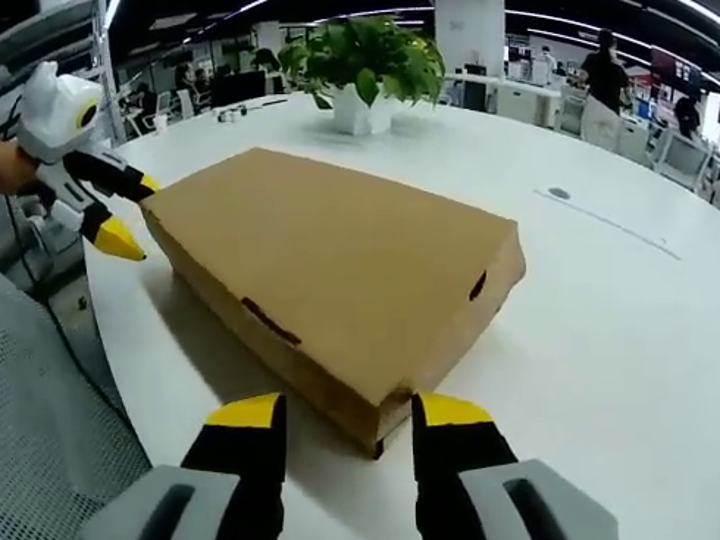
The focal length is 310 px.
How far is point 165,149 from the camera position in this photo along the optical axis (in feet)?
2.608

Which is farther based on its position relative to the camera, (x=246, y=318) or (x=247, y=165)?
(x=247, y=165)

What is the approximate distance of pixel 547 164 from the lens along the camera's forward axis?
1.774 feet

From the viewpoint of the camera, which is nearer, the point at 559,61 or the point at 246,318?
the point at 246,318

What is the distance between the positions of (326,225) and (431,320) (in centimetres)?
8.8

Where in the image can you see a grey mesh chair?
[2,428]

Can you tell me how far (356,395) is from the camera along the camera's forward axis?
0.105m

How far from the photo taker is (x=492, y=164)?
520 mm

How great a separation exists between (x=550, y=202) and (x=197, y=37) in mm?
7169

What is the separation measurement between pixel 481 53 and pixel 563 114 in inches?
115.79

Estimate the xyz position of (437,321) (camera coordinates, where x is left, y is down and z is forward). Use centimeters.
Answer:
(-3.2, 2.1, 12.5)

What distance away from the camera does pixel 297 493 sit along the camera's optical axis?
0.143m

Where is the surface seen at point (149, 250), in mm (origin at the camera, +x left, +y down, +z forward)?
(279, -24, 343)

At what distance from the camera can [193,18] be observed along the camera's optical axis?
393.1 centimetres

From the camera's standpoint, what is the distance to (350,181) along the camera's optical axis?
0.226 meters

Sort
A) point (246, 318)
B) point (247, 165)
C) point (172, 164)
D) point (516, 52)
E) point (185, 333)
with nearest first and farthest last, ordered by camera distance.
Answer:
point (246, 318)
point (185, 333)
point (247, 165)
point (172, 164)
point (516, 52)

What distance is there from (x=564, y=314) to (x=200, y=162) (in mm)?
734

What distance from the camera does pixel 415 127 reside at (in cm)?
73.3
